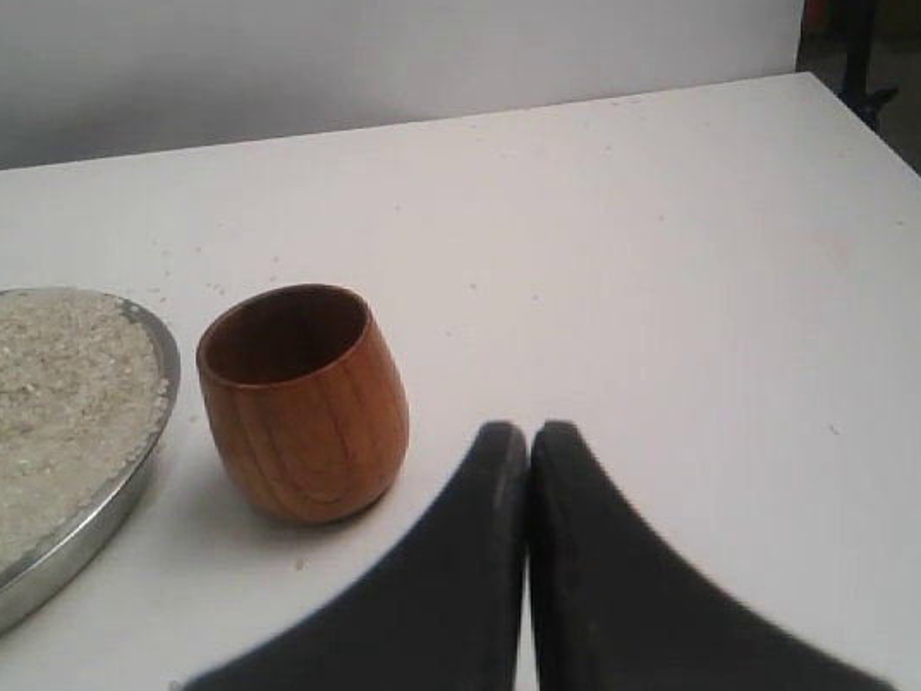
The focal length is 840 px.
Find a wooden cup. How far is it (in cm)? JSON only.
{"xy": [306, 404], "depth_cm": 30.8}
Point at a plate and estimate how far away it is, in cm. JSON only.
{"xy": [74, 552], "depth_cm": 32.6}
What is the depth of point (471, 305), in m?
0.47
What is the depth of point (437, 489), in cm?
35.9
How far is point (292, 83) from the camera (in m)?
0.71
